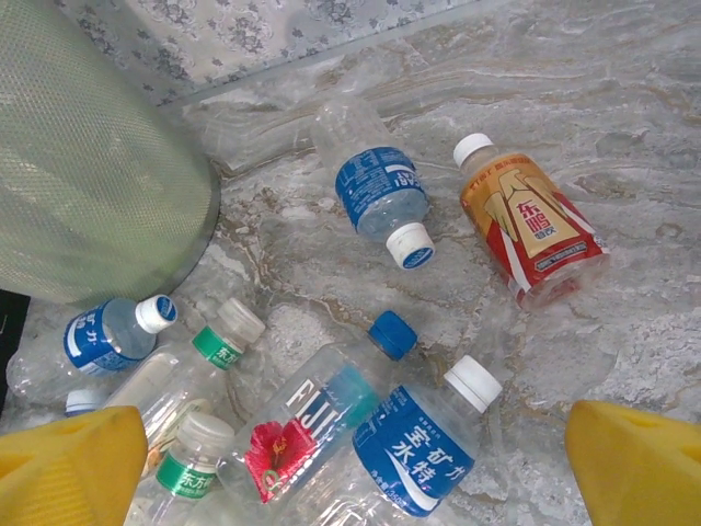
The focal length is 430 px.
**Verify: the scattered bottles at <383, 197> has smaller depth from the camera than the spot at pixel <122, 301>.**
Yes

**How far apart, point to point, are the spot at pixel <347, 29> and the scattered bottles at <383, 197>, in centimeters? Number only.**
28.8

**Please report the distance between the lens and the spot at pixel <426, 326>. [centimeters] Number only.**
32.1

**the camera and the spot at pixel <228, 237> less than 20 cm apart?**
No

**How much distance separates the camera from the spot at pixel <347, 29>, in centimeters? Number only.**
48.8

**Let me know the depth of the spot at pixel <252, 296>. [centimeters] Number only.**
39.5

